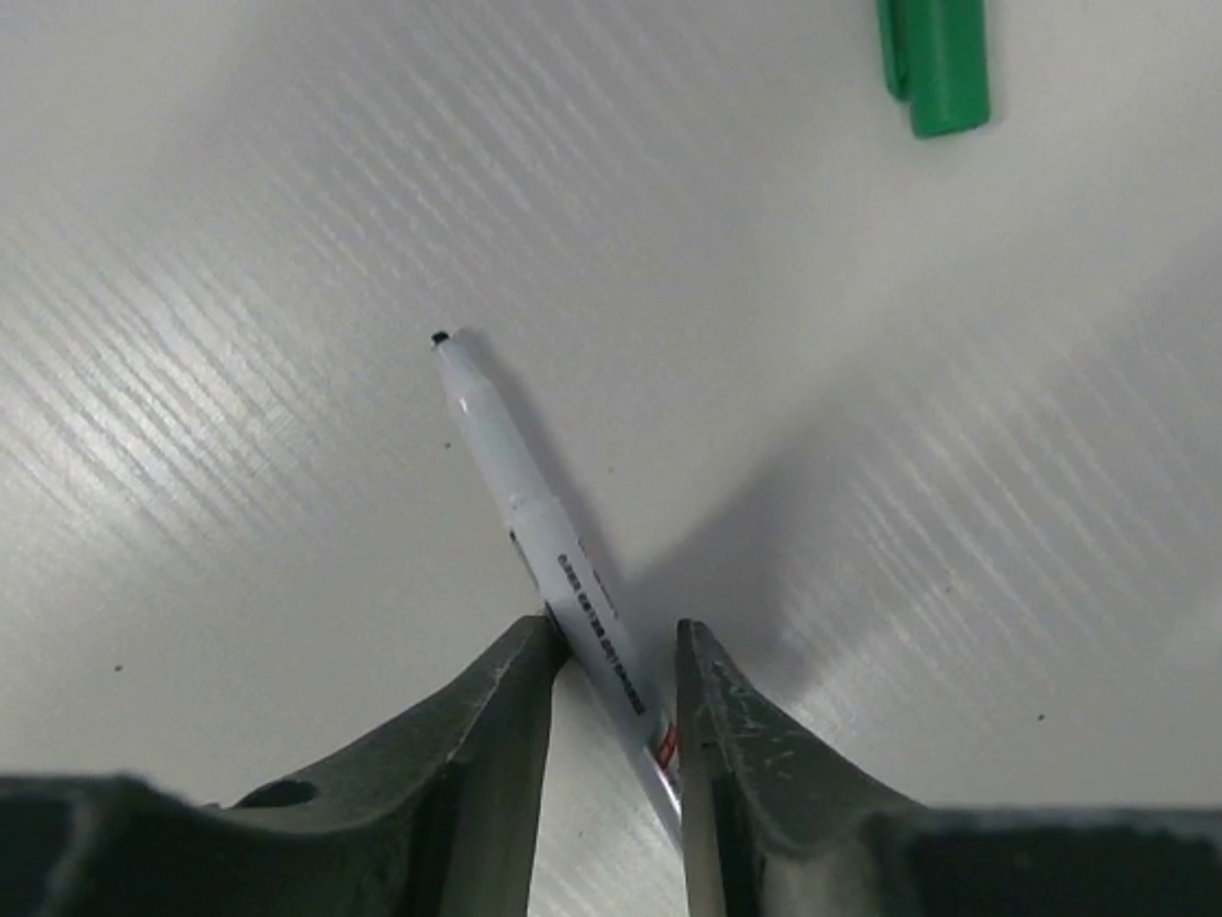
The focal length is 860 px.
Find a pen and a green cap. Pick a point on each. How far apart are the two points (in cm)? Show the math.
Pen: pixel (546, 537), depth ≈ 14.0 cm
Green cap: pixel (930, 38), depth ≈ 11.4 cm
Gap across the image ≈ 8.6 cm
Depth gap = 14.0 - 11.4 = 2.6 cm
Straight-line distance = sqrt(gap across the image^2 + depth gap^2) = sqrt(8.6^2 + 2.6^2) = 9.0 cm
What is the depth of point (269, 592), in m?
0.144
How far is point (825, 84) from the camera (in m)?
0.120
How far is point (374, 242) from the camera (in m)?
0.128
